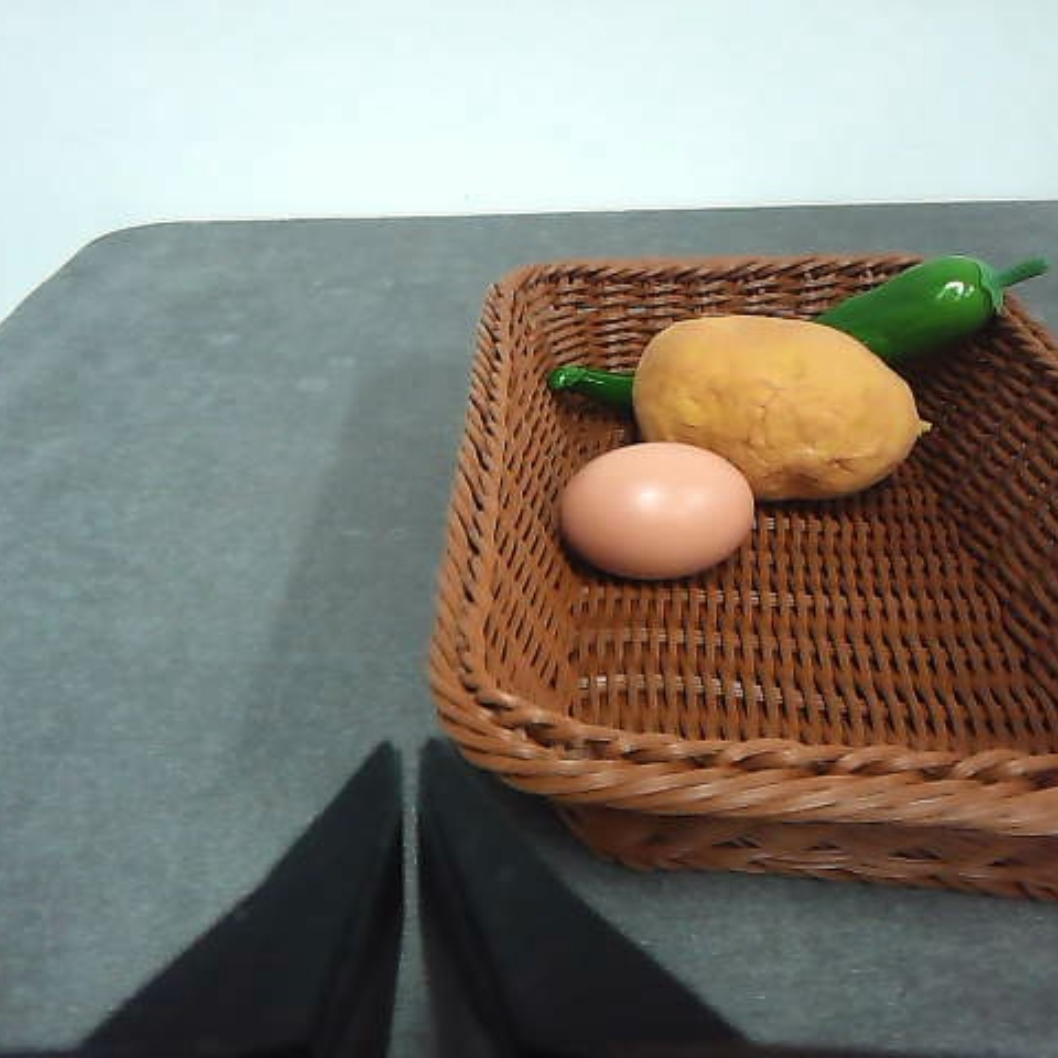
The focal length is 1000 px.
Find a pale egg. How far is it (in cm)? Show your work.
Location: (655, 508)
Endpoints: (560, 512), (752, 512)
Span in pixels = 752 - 560 = 192 px
Actual span: about 5.9 cm
Depth = focal length * actual span / span in pixels = 1000 * 5.9 / 192 = 30.7 cm
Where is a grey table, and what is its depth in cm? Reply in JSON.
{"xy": [89, 618], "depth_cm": 33.7}
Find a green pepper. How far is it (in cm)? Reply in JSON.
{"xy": [915, 307], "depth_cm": 36.3}
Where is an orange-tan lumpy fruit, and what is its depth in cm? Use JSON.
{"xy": [776, 404], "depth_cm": 32.2}
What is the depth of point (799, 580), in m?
0.320
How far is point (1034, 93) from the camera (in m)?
0.640
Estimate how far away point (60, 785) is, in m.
0.276
